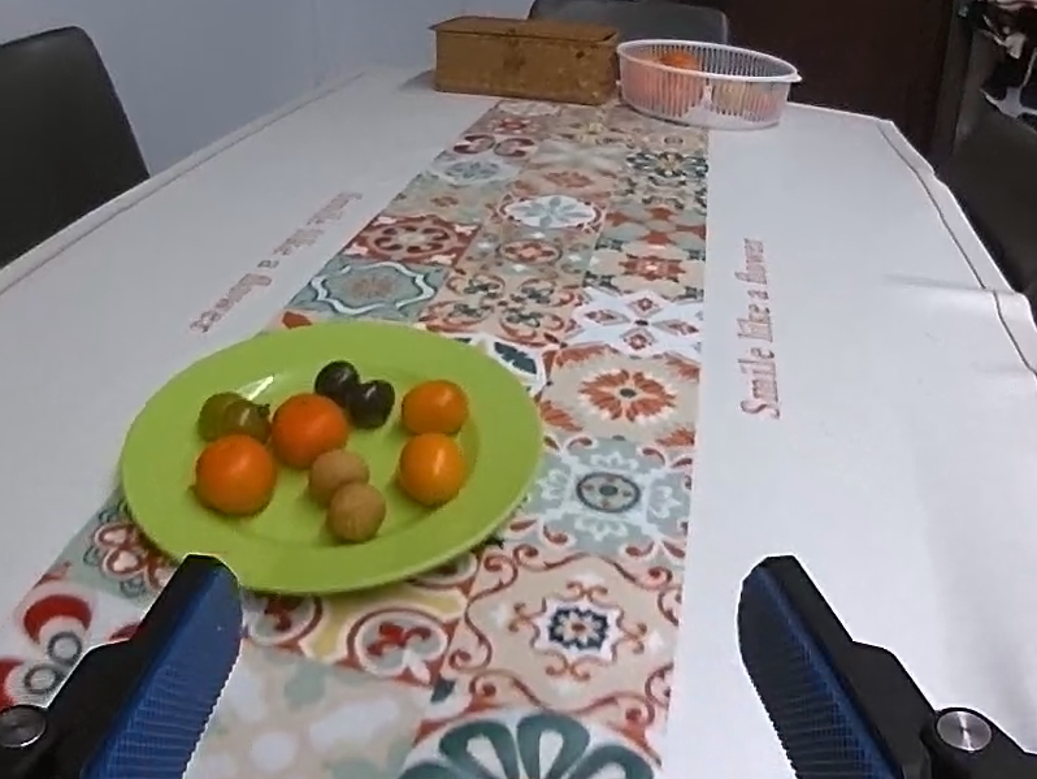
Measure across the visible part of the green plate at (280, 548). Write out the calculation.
Physical size ≈ 21.7 cm
Edge pixels: (124, 498), (537, 416)
Size in pixels = √((537 − 124)² + (498 − 416)²) = 421 px
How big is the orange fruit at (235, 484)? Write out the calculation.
Physical size ≈ 3.9 cm
Edge pixels: (235, 433), (235, 515)
Size in pixels = 515 − 433 = 82 px
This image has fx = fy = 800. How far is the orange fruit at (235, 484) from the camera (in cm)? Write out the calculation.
Depth = focal length × physical size / size in pixels = 800 × 3.9 / 82 = 38.0 cm
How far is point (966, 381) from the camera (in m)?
0.496
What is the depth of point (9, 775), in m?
0.063
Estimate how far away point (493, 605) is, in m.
0.338
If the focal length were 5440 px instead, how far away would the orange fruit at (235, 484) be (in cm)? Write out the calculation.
Depth = focal length × physical size / size in pixels = 5440 × 3.9 / 82 = 258.7 cm
